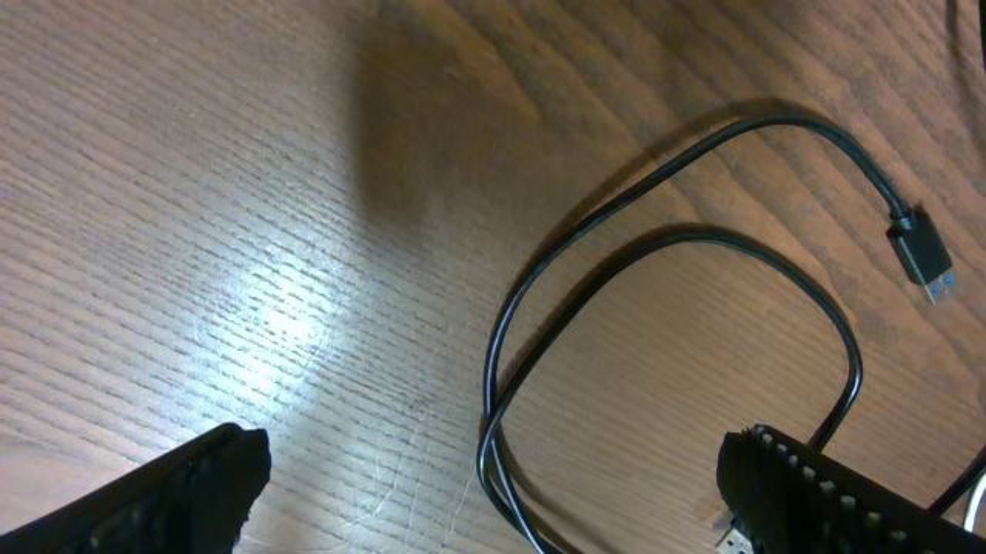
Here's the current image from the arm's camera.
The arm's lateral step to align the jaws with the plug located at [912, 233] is 16.4 centimeters to the right.
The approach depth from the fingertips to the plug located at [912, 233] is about 11.2 centimeters.
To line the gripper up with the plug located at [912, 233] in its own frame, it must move 0.2 centimeters up.
